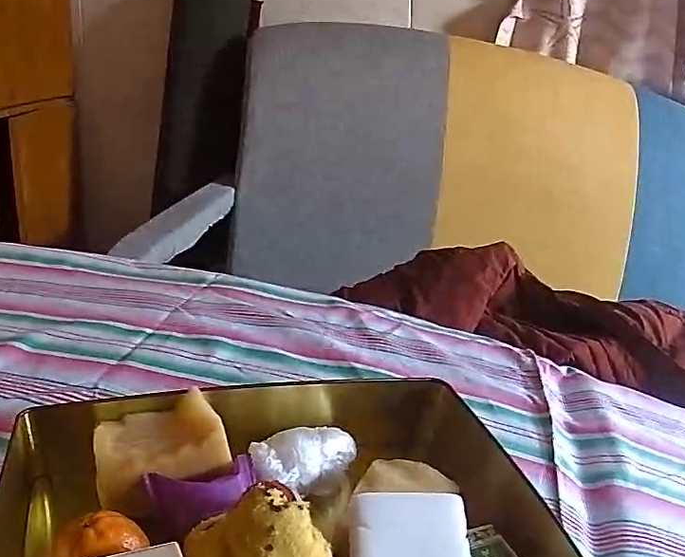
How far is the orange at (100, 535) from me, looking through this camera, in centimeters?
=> Around 22.1 centimeters
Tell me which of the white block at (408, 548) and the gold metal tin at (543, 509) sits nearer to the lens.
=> The white block
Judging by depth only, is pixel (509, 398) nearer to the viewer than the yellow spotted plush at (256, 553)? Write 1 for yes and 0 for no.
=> 0
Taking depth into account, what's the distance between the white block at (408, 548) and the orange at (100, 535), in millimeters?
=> Around 141 millimeters
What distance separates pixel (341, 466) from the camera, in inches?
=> Around 13.2 inches
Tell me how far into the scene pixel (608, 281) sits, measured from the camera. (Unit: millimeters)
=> Around 1052 millimeters
